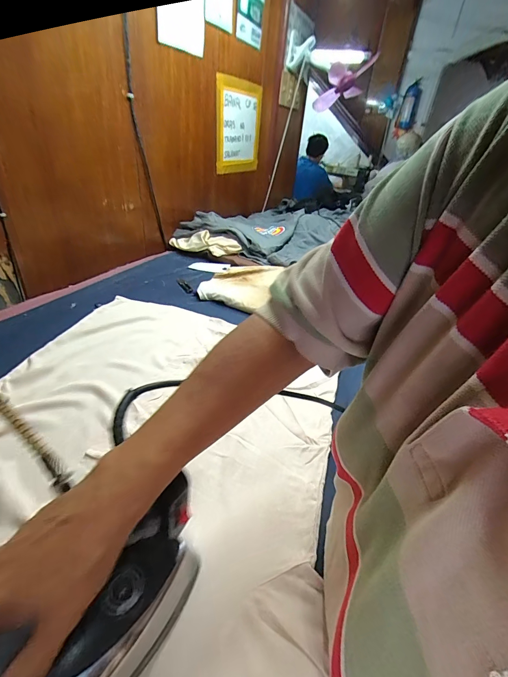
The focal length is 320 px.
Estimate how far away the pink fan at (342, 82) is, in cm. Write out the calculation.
Edges: (313, 109), (379, 52)
True span ≈ 38.1 cm
Span in the image = √((379 - 313)² + (109 - 52)²) = 87 px
Depth = focal length × true span / span in the image = 320 × 38.1 / 87 = 140.1 cm
